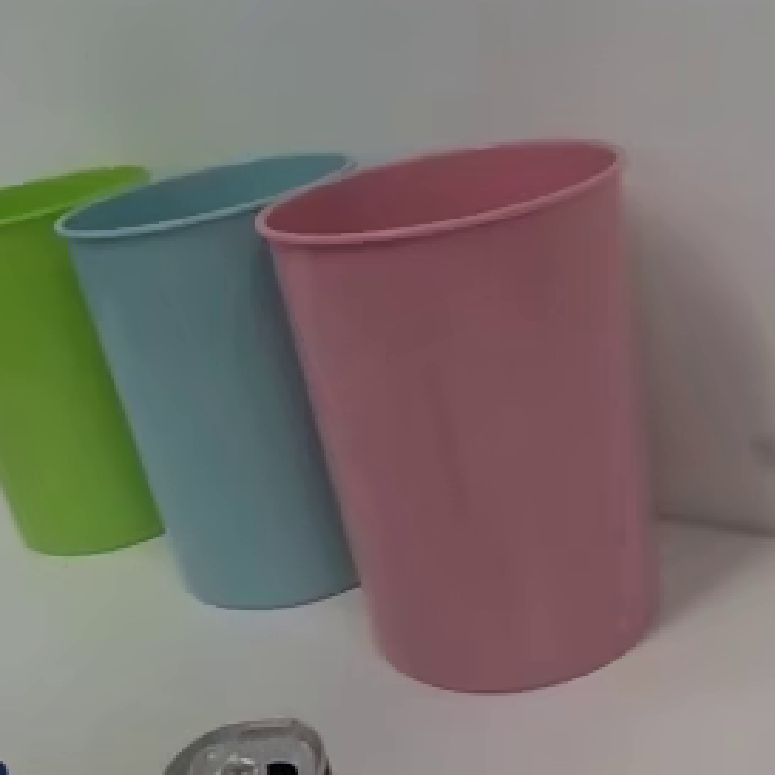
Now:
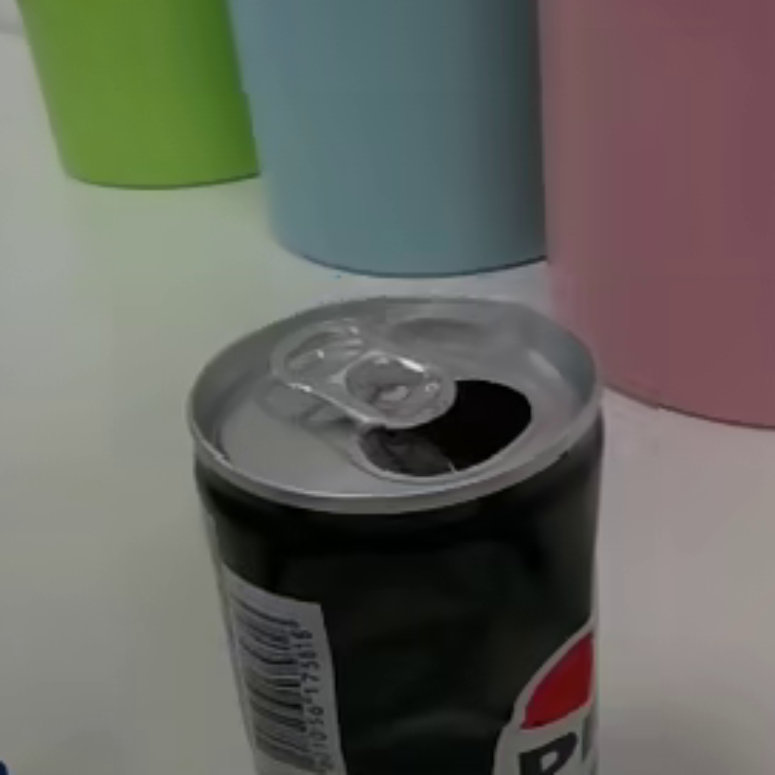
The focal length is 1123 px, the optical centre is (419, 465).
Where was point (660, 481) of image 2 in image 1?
[436, 740]
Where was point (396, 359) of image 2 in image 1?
[240, 759]
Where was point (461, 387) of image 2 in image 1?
[269, 768]
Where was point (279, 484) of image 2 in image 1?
out of view
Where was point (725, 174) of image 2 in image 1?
[439, 557]
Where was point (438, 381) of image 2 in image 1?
[259, 767]
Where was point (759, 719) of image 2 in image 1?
out of view
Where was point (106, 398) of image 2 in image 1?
[88, 734]
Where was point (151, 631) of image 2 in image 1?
out of view
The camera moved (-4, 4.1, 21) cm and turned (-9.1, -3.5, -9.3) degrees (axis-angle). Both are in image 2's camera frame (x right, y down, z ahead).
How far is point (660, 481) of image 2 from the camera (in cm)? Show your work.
In image 1: (436, 740)
Lens distortion: small
Corrected for the turn = (436, 740) rotated by (9.1, 3.5, 9.3) degrees = (474, 562)
Parallax in x = 474 - 660 = -186 px
Pixels from centre = 474 - 419 = 55 px
Depth = (focal length * move right - pixels from centre * move ahead) / parallax = (1123 * (-4) - 55 * 21) / (-186) = (-4492 - 1155) / (-186) = -5647 / (-186) = 30.4 cm
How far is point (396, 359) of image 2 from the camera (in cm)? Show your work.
In image 1: (240, 759)
Lens distortion: small
Corrected for the turn = (240, 759) rotated by (9.1, 3.5, 9.3) degrees = (284, 548)
Parallax in y = 548 - 359 = 189 px
Pixels from centre = 548 - 465 = 83 px
Depth = (focal length * move down - pixels from centre * move ahead) / parallax = (1123 * 4.1 - 83 * 21) / 189 = (4604.3 - 1743) / 189 = 2861.3 / 189 = 15.1 cm
